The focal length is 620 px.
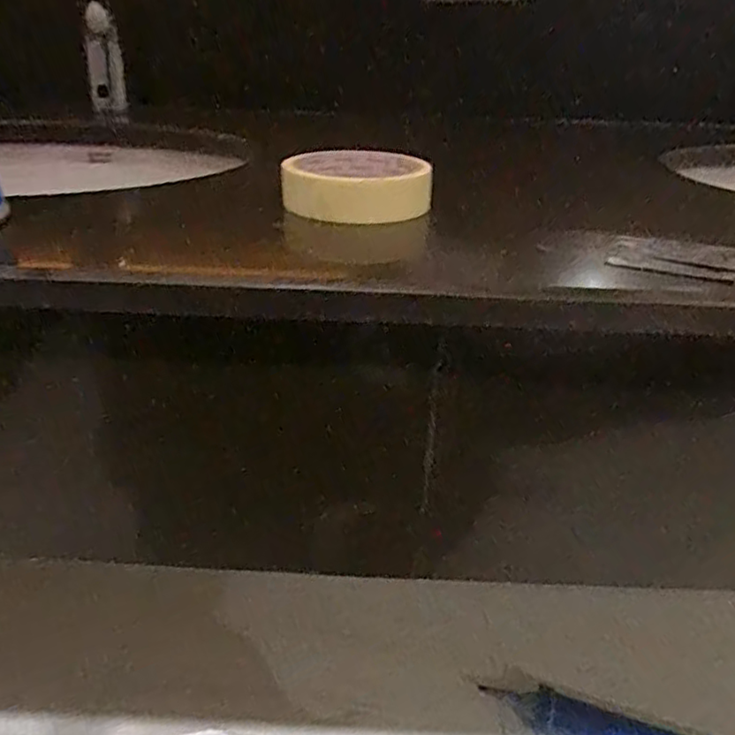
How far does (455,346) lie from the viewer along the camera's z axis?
29.7 centimetres

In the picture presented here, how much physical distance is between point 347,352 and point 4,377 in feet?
0.596

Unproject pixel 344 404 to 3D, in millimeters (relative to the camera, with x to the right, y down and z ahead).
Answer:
(-13, 20, 333)

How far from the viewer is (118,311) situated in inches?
11.58

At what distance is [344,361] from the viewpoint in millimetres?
311

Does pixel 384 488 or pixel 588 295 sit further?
pixel 384 488

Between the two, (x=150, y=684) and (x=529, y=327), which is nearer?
(x=529, y=327)

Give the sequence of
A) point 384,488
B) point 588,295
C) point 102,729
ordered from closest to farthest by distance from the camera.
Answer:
point 588,295
point 384,488
point 102,729

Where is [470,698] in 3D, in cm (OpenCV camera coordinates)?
(15.7, 50.5, 94.8)

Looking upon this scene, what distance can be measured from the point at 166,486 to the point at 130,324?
0.384ft

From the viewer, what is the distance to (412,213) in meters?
0.368

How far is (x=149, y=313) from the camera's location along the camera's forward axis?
295 mm

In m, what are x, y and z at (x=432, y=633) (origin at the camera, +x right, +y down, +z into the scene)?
(0.106, 0.433, 1.010)

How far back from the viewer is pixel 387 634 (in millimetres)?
1012

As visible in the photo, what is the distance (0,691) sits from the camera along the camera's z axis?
114.2 centimetres

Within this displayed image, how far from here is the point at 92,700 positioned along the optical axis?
1.036 m

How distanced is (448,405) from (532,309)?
0.070 meters

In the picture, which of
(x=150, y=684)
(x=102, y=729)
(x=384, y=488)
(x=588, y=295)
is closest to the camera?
(x=588, y=295)

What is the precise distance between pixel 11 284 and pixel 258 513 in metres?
0.185

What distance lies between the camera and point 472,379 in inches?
12.38

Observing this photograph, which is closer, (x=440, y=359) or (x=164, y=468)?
(x=440, y=359)

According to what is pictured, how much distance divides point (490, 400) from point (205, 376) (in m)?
0.152

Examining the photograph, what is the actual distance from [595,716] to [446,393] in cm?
81.5
